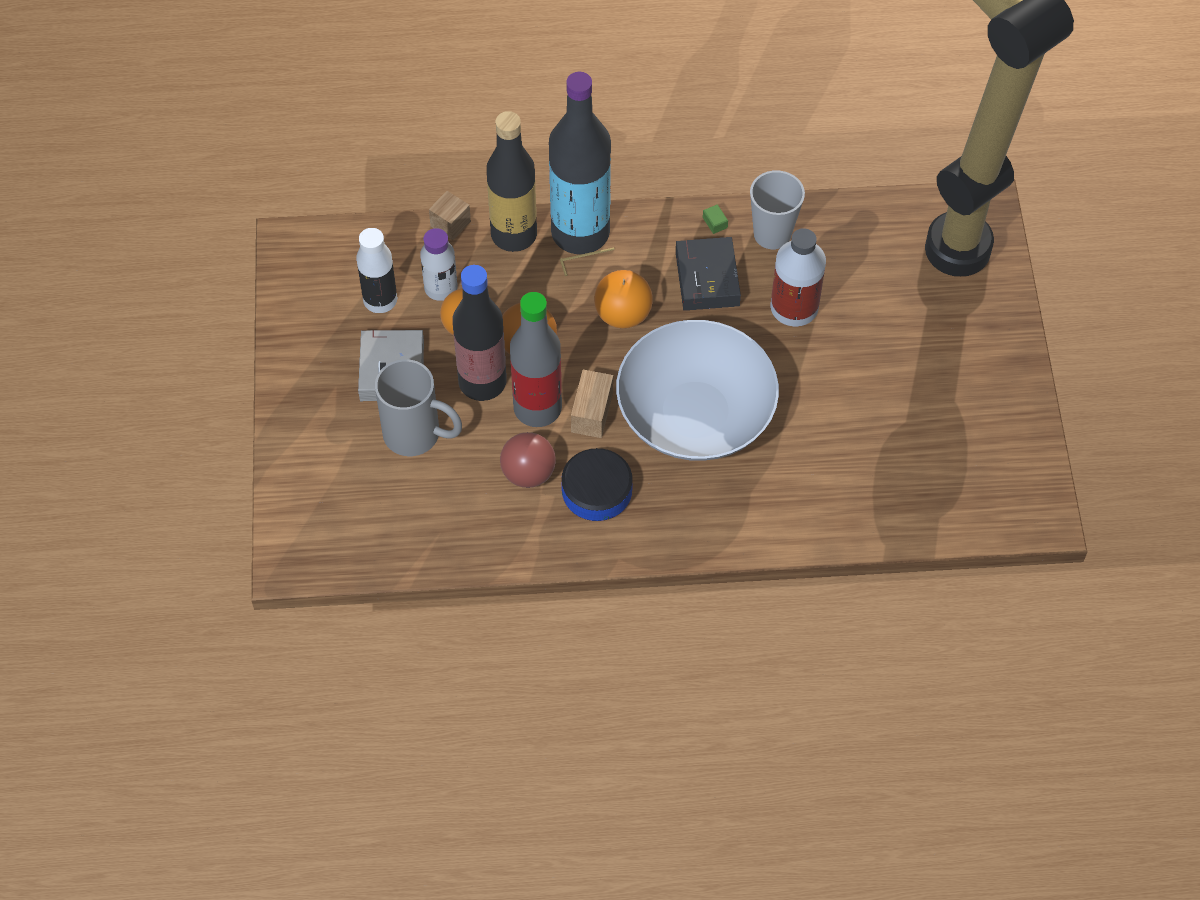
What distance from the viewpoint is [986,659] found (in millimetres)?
3386

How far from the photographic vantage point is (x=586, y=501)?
266.7 centimetres

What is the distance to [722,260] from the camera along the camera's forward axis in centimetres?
284.9

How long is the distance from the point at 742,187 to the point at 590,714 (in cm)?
99.9

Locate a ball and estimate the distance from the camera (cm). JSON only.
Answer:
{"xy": [527, 460], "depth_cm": 266.3}

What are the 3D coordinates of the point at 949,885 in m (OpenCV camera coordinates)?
(0.499, 0.622, 3.211)

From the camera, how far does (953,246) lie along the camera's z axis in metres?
2.844

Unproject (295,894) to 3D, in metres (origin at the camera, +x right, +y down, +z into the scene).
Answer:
(-0.434, 0.633, 3.202)

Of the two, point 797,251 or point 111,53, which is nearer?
point 797,251

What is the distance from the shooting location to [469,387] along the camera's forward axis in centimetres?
275.5

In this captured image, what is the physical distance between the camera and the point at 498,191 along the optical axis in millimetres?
2781

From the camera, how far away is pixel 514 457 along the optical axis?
266.7cm

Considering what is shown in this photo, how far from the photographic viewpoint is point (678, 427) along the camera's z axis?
2.754m

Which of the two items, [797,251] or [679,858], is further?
[679,858]

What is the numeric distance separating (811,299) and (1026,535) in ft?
1.290

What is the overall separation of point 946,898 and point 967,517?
29.68 inches

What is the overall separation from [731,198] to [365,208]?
1.038m
